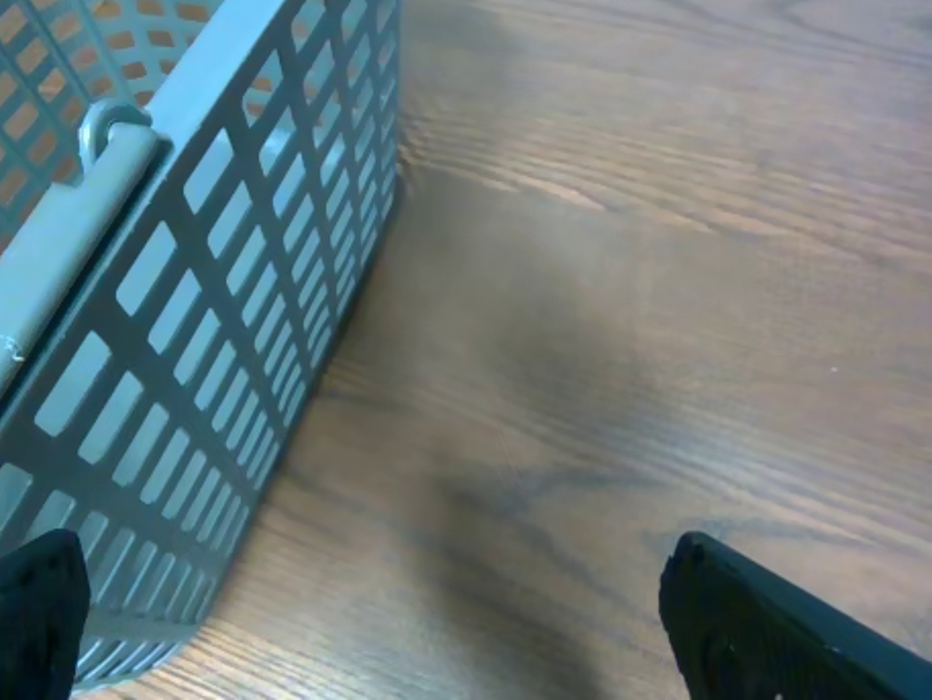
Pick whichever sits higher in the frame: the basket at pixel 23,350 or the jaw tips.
the basket at pixel 23,350
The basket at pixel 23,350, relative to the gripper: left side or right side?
left
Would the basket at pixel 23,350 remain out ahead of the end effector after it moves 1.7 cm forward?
yes
